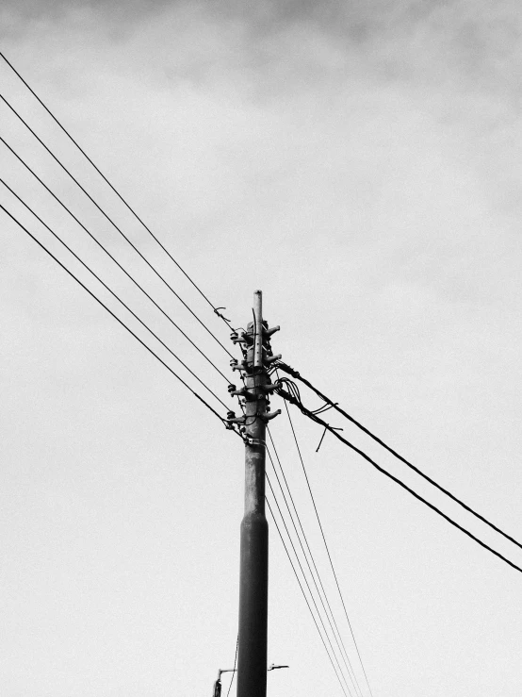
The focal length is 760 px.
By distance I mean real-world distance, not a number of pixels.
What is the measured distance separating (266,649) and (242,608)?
521mm

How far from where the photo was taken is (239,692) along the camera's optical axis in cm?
829

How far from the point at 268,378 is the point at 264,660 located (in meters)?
3.56

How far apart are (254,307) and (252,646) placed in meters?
4.47

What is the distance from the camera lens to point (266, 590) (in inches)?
347

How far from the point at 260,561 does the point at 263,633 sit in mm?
785

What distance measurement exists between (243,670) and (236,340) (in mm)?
4221

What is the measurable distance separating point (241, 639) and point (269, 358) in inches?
143

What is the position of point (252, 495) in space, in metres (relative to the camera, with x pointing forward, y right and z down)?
(9.21, -0.10, 1.79)

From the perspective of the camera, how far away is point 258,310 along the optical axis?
1058 cm

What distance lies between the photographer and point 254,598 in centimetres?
869

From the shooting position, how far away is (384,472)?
11102 millimetres

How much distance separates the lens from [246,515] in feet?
29.9

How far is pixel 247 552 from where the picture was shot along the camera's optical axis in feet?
29.2

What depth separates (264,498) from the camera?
30.3 feet

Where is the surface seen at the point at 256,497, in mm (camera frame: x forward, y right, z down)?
(9188, -51, 1808)

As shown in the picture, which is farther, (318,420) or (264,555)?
(318,420)

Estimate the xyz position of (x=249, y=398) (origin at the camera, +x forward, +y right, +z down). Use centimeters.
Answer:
(1002, -16, 66)

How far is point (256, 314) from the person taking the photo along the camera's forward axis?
10.6m
